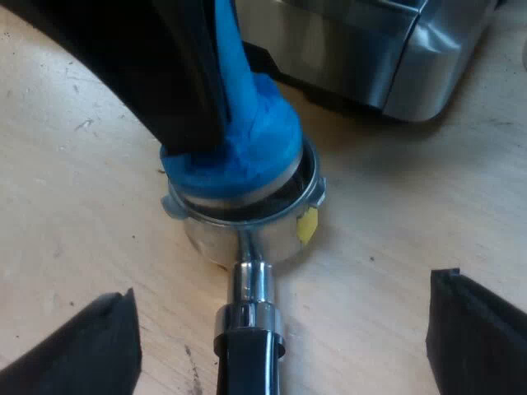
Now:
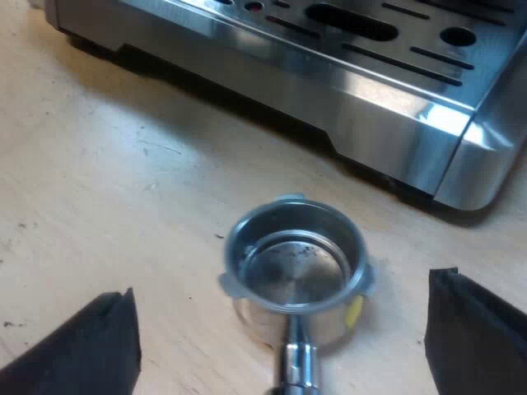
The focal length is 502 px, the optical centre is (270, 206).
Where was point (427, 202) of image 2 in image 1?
[377, 117]
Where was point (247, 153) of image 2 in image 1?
hidden
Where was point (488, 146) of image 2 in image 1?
[434, 49]
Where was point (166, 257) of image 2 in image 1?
[107, 196]
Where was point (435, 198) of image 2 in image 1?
[384, 112]
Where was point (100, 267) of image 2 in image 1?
[34, 211]
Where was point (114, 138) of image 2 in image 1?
[41, 77]
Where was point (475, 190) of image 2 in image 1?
[424, 98]
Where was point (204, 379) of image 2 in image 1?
[155, 313]
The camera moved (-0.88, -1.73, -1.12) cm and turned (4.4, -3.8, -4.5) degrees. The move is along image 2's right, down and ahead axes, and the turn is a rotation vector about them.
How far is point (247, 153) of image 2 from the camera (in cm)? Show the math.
In image 1: hidden, so can't triangulate
Depth by eye ≈ 29.6 cm
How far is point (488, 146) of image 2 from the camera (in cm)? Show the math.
In image 1: (434, 49)
Lens distortion: small
Without the rotation = (434, 49) rotated by (-4.4, 3.8, 4.5) degrees = (478, 102)
Shift in y = 102 - 146 = -44 px
Pixels from centre = 102 - 206 = -104 px
Depth = (focal length · move down - pixels from centre · move ahead) / shift = (502 · (-1.73) - (-104) · (-1.12)) / (-44) = (-868.46 - 116.48) / (-44) = -984.94 / (-44) = 22.4 cm
